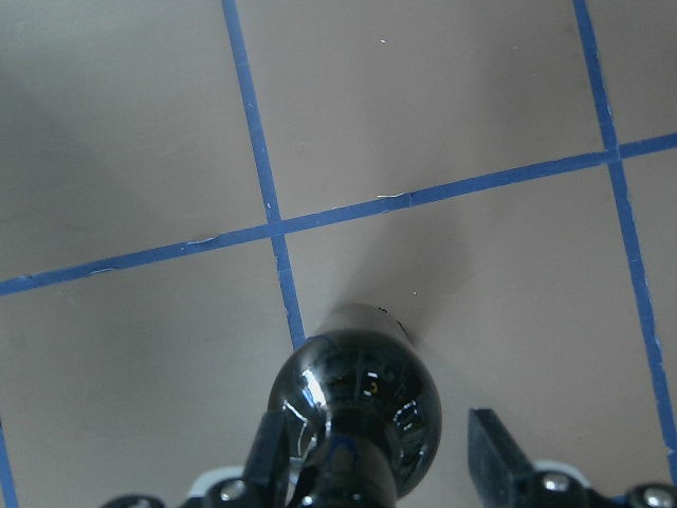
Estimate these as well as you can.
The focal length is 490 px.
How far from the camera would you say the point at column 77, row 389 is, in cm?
~36.4 centimeters
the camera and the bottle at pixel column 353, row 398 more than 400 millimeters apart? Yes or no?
no
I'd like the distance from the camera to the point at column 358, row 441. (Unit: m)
~0.152 meters
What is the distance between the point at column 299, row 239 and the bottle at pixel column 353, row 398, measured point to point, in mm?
~184 millimeters
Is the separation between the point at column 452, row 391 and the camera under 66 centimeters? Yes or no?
yes
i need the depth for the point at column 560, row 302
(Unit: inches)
~13.4 inches
